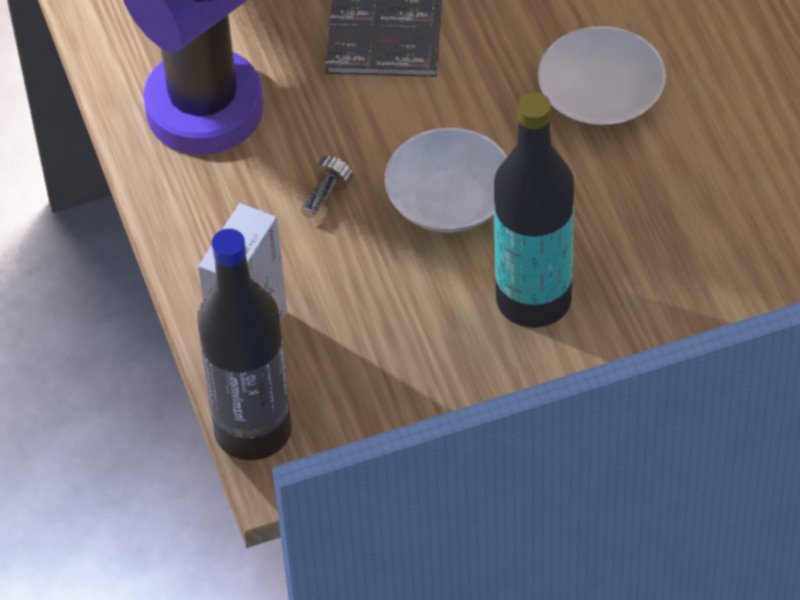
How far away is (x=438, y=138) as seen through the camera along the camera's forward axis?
3.19 m

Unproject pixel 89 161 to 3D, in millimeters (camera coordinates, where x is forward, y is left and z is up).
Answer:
(3933, 392, 175)

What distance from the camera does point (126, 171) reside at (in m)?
3.21

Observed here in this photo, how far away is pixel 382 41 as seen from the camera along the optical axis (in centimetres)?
328.8

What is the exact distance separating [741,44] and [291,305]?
57.2 cm

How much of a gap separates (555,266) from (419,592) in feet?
1.48

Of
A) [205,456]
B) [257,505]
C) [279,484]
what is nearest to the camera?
[279,484]

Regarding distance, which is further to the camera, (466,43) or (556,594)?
(466,43)

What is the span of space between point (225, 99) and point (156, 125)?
77 millimetres

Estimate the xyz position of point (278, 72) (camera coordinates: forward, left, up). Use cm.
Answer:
(328.3, 12.8, 24.0)

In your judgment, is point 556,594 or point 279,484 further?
point 556,594

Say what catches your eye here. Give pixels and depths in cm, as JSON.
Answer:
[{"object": "bowl", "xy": [601, 75], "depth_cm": 326.0}]

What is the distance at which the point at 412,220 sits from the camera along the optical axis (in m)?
3.12

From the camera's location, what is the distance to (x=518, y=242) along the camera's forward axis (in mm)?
2970

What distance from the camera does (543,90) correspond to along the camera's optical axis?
10.568 feet

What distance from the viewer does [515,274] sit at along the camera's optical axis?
301.4 cm

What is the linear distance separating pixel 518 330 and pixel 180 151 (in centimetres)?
41.5

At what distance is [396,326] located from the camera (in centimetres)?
308.5
